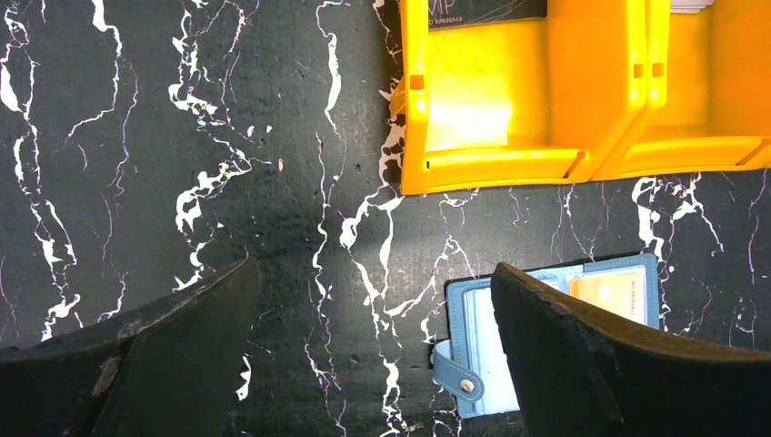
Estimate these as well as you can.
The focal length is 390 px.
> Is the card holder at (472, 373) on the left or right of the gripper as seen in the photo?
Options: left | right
right
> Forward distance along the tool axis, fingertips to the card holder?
0.2 inches
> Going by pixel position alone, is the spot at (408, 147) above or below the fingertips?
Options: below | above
above
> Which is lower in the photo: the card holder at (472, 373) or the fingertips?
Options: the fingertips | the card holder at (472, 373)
the card holder at (472, 373)
